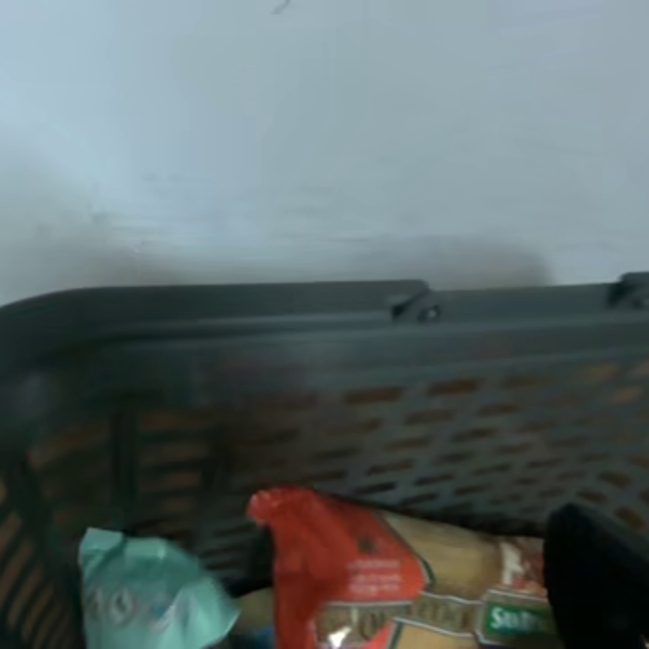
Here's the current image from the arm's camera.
Would the hand remain short of the packet @ (157, 604) following a 60 mm forward move along its axis? (Y/N)

Y

Which way is the packet @ (157, 604), left or right of the gripper jaws?

Left

Tool frame: the packet @ (157, 604)'s up/down offset from the tool axis, in mm? Roughly is fine.

Down: 132 mm

